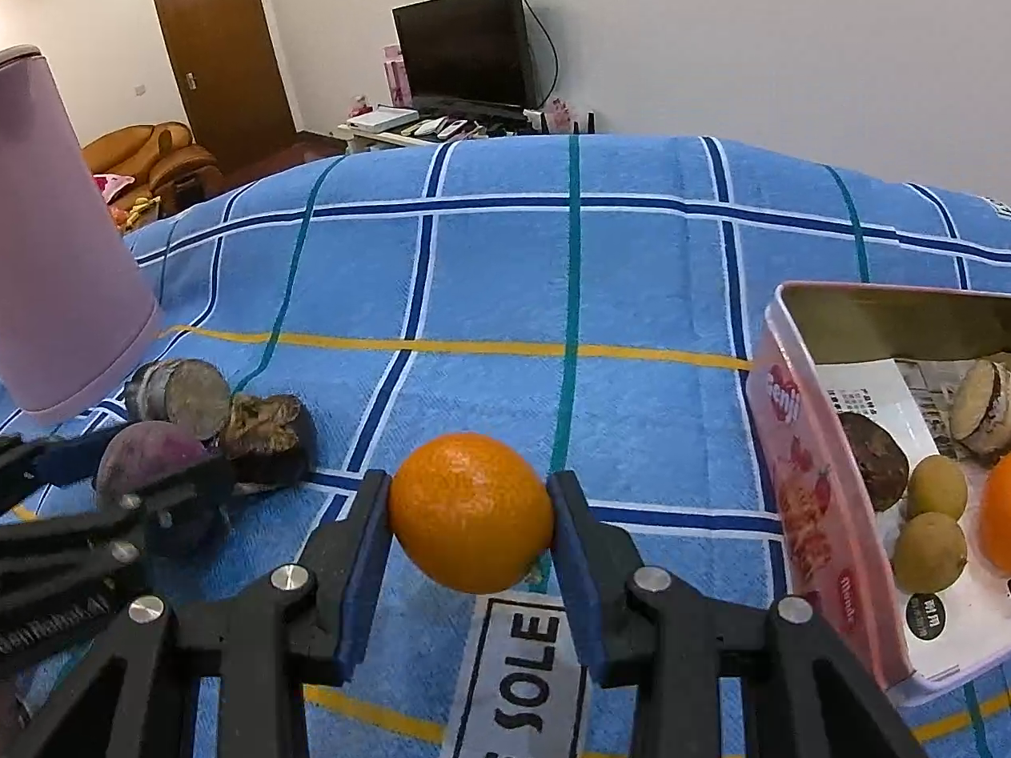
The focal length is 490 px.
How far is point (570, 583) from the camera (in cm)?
8.9
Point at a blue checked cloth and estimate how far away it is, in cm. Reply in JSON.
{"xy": [555, 252], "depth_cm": 23.3}
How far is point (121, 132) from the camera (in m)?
2.719
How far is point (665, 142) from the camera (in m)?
0.236
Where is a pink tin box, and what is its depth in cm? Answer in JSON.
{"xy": [884, 353], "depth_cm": 16.6}
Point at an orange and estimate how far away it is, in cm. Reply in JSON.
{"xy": [471, 512], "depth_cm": 10.1}
